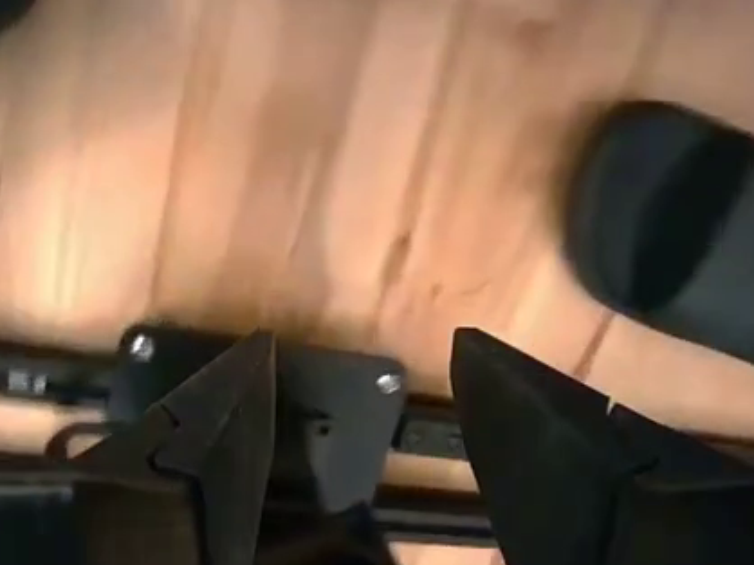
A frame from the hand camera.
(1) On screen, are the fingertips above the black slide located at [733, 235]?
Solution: Nope
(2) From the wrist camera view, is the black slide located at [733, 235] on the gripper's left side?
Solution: Nope
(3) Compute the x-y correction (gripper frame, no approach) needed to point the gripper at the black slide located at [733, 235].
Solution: 172 mm right and 23 mm down
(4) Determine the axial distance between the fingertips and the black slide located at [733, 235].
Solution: 149 mm
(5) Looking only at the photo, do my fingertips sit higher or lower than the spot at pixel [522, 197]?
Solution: Lower
